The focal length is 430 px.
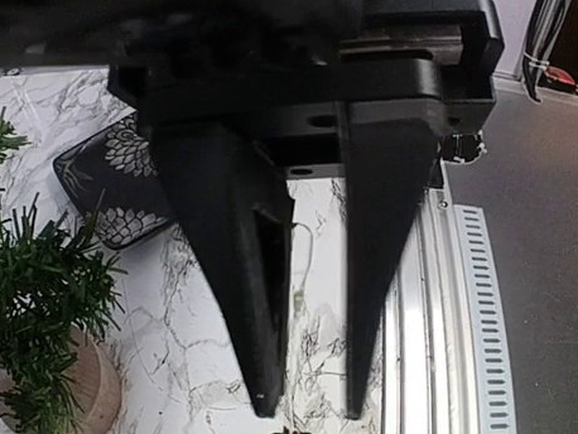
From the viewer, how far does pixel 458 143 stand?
54.4cm

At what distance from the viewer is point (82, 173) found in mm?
480

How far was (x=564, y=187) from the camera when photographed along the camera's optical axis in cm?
50.3

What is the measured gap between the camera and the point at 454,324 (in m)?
0.383

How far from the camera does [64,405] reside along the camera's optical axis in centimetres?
16.5

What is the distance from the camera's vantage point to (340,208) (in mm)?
467

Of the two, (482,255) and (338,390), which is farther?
(482,255)

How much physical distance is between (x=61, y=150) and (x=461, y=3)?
1.878ft

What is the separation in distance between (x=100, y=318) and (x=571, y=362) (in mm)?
425

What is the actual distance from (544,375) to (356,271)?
1.224 feet

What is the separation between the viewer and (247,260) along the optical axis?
0.335 feet

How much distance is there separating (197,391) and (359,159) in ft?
1.033

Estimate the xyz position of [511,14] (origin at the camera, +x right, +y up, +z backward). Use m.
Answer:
(0.370, 0.339, -0.589)

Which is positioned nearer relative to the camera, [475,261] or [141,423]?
[141,423]

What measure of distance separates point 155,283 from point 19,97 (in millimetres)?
485

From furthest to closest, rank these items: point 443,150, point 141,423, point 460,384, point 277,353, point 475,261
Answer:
point 443,150
point 475,261
point 460,384
point 141,423
point 277,353

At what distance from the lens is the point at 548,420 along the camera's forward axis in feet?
1.040

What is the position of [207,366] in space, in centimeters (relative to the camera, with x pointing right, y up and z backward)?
(-7.2, -13.2, -35.6)

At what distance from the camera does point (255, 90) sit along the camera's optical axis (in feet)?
0.303

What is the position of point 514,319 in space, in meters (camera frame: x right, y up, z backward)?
(0.230, -0.103, -0.384)

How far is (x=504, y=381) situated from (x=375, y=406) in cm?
12.9

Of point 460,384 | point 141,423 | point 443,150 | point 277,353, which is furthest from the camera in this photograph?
point 443,150

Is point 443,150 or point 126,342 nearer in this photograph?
point 126,342
